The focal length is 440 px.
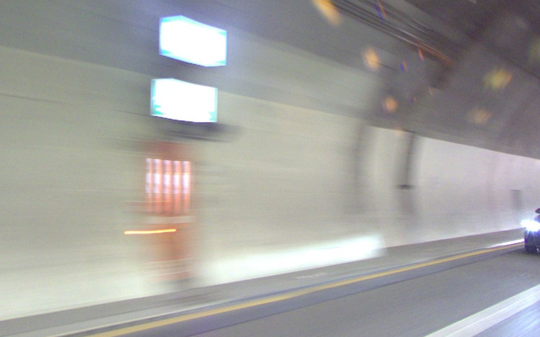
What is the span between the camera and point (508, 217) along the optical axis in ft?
60.9

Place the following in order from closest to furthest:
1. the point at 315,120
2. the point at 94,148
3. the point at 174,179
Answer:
the point at 94,148 < the point at 174,179 < the point at 315,120

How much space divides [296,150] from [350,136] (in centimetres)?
176

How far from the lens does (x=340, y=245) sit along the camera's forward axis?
9216mm

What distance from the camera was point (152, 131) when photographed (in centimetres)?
627

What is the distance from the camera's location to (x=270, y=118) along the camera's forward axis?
7982 mm

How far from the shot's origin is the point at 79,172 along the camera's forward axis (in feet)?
17.9

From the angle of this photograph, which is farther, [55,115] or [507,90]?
[507,90]

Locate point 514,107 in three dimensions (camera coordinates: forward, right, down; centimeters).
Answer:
(1700, 860, -205)

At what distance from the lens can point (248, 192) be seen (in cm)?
767

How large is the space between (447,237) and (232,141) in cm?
935

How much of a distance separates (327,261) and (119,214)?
14.5 feet

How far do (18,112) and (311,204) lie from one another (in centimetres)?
562

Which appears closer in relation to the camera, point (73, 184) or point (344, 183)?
point (73, 184)

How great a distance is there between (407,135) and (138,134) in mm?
8618

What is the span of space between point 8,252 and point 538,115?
19913 millimetres

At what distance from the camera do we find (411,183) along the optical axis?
13.2m

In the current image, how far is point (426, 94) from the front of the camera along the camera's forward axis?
40.9ft

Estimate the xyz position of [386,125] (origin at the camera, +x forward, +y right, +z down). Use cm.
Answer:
(1181, 292, -103)

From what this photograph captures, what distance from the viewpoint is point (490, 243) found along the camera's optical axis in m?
13.1

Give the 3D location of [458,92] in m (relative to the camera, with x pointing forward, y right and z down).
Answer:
(13.73, 5.40, -2.10)

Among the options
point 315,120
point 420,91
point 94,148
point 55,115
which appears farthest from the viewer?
point 420,91
